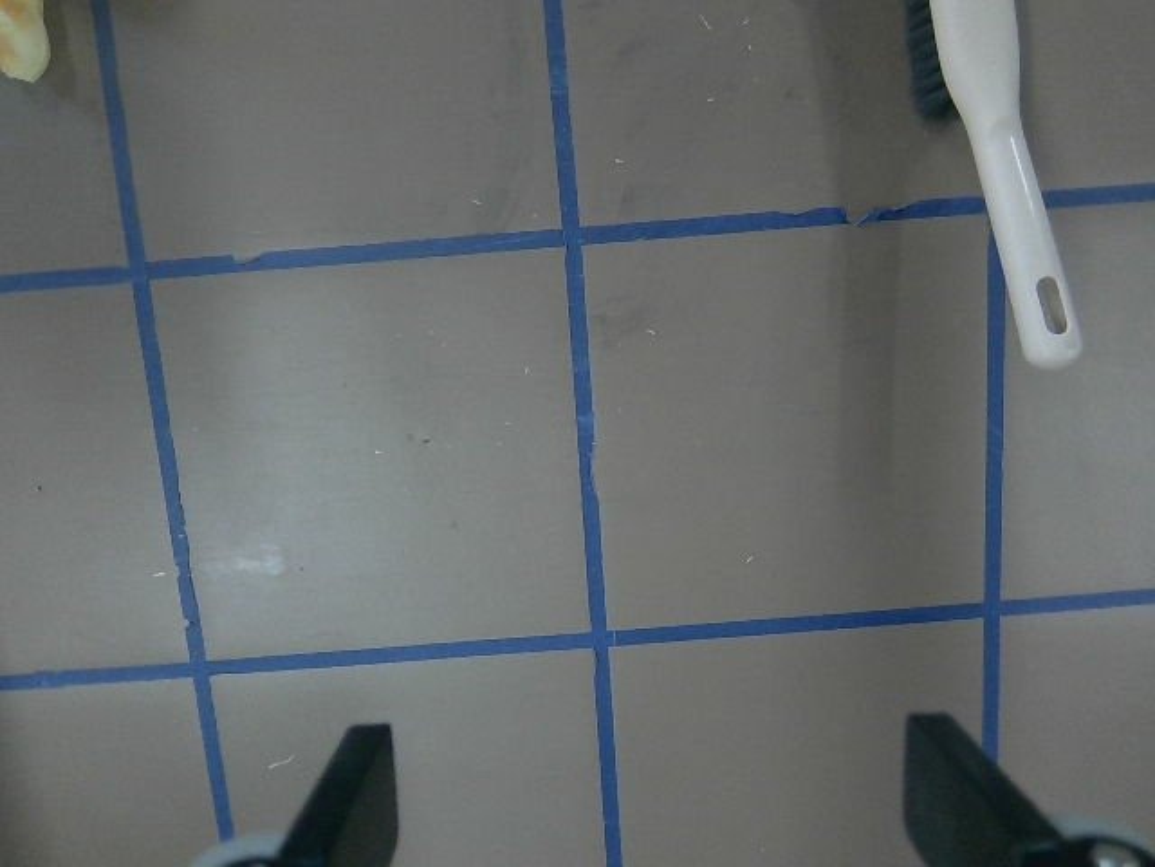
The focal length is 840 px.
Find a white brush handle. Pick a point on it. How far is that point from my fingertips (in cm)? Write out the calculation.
Where the fingertips would meet: pixel (643, 738), depth ≈ 16.0 cm
White brush handle: pixel (1036, 280), depth ≈ 39.2 cm
Ahead = object depth - fingertip depth = 39.2 - 16.0 = 23.2 cm
Right of the fingertips ≈ 20.2 cm
Down from the fingertips ≈ -13.1 cm
Total distance = √(ahead² + right² + down²) = √(23.2² + 20.2² + (-13.1)²) = 33.4 cm
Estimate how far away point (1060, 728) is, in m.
0.522
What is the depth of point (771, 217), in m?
0.467
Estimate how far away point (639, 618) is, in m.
0.507
